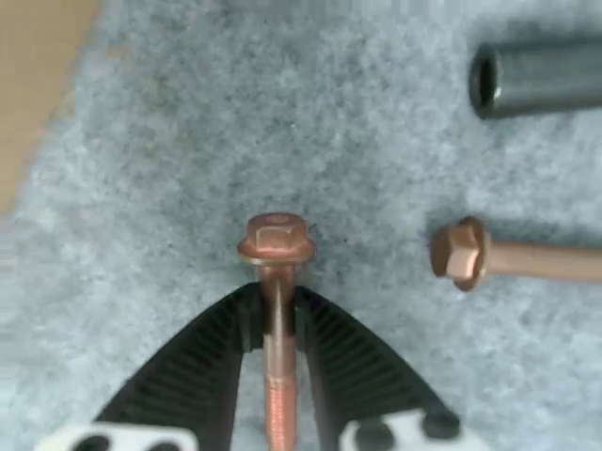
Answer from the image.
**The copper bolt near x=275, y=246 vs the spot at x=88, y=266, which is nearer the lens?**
That would be the copper bolt near x=275, y=246.

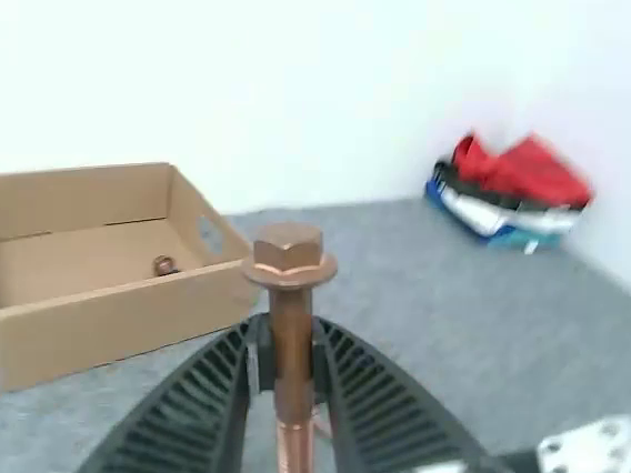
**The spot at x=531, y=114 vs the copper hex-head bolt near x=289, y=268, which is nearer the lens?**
That would be the copper hex-head bolt near x=289, y=268.

